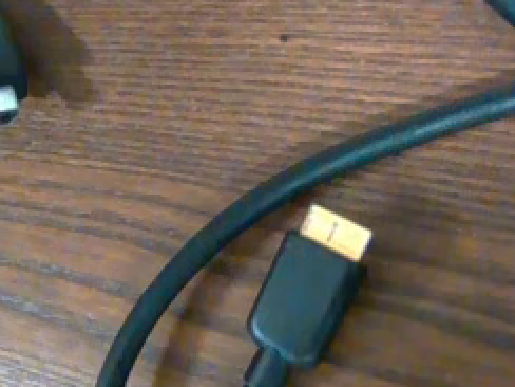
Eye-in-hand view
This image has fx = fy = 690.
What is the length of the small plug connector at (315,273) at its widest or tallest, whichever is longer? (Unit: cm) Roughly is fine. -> 3 centimetres.
